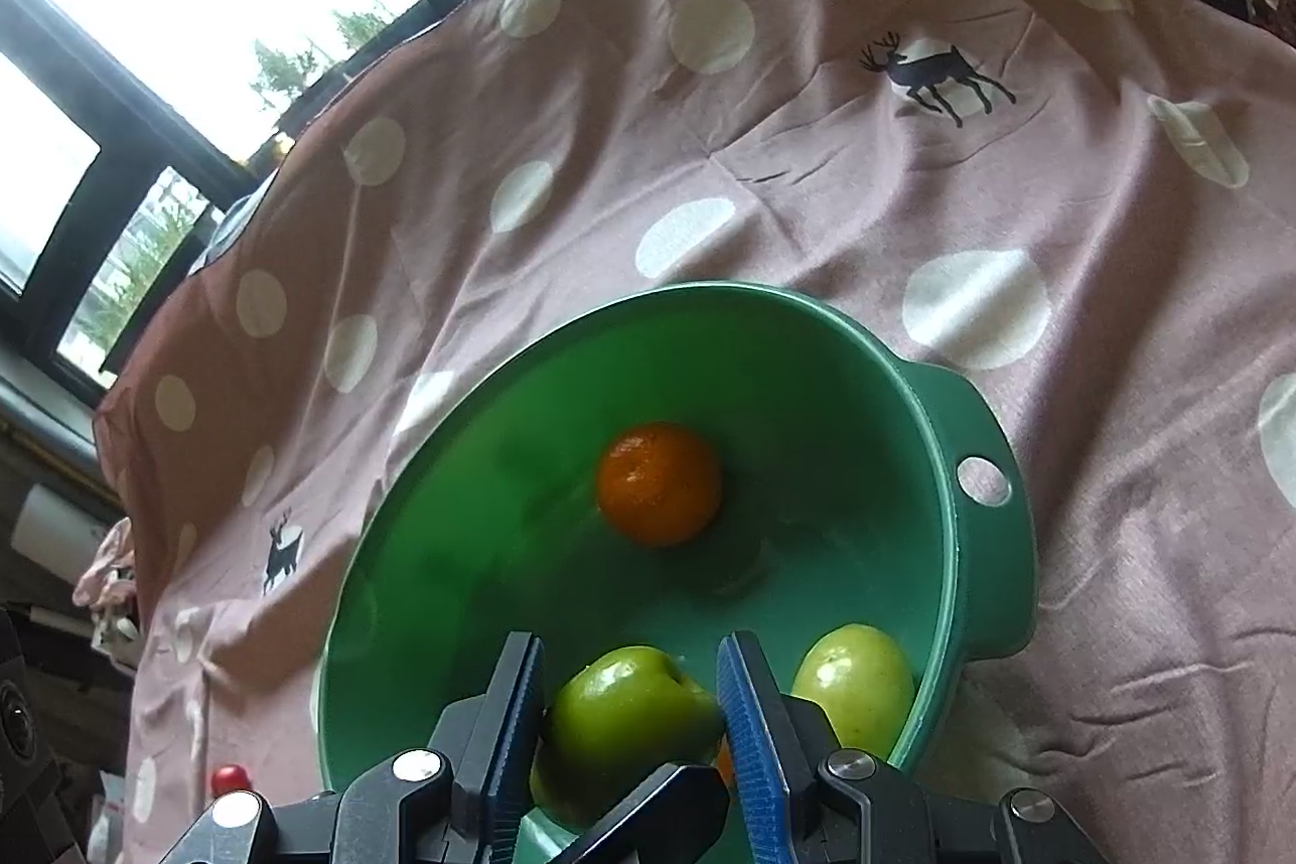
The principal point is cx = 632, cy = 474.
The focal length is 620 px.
> in camera coordinates (x right, y up, z backward), what is the position of the green apple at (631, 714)? use inches.
(0.0, -1.5, -4.0)
